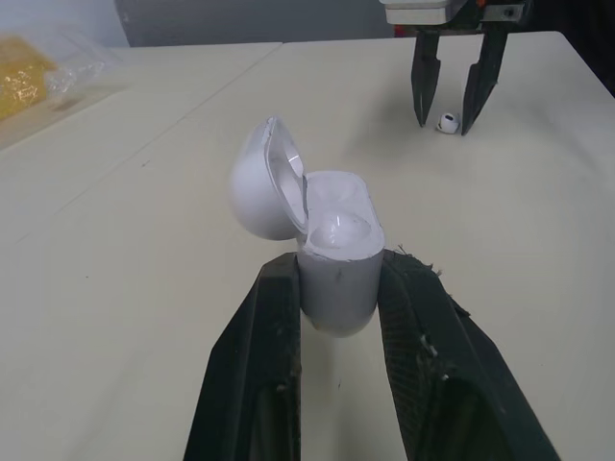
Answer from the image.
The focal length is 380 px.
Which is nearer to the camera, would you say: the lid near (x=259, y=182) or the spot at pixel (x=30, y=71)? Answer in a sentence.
The lid near (x=259, y=182) and the spot at pixel (x=30, y=71) differ in depth, and the closer of them is the lid near (x=259, y=182).
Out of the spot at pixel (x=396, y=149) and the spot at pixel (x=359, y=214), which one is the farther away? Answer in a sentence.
Of the spot at pixel (x=396, y=149) and the spot at pixel (x=359, y=214), the one with the larger depth is the spot at pixel (x=396, y=149).
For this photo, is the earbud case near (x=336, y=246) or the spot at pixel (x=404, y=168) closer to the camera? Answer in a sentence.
Of the earbud case near (x=336, y=246) and the spot at pixel (x=404, y=168), the camera is closer to the earbud case near (x=336, y=246).
